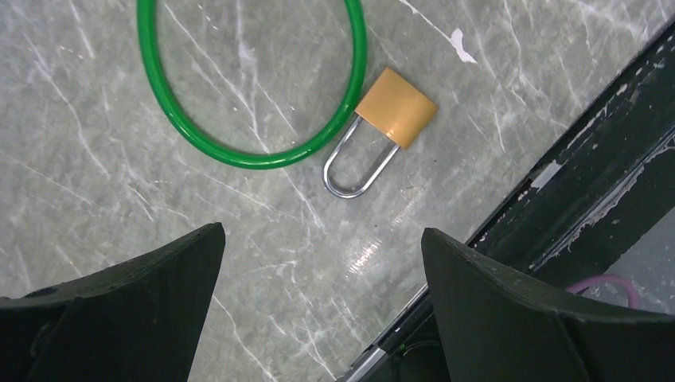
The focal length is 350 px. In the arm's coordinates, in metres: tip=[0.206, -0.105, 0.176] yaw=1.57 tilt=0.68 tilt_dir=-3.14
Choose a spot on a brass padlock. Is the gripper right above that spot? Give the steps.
Brass padlock: pixel (397, 109)
Spot straight below the gripper: (332, 174)
Offset right in the picture ≈ 0.054 m
Offset up in the picture ≈ 0.057 m
Picture right, in the arm's axes = (cos(yaw), sin(yaw)) = (cos(1.57), sin(1.57)) = (0.001, 1.000)
Picture up, in the arm's axes = (-sin(yaw), cos(yaw)) = (-1.000, 0.001)
Move = offset right · picture right + offset up · picture up = 0.054 · (0.001, 1.000) + 0.057 · (-1.000, 0.001) = (-0.057, 0.054) m
Goal = tip + move = (0.206, -0.105) + (-0.057, 0.054) = (0.149, -0.051) m
Length of the move = √((-0.057)² + 0.054²) = 0.079 m
Lined up (within 0.02 m)? 0.079 ≥ 0.02, so no
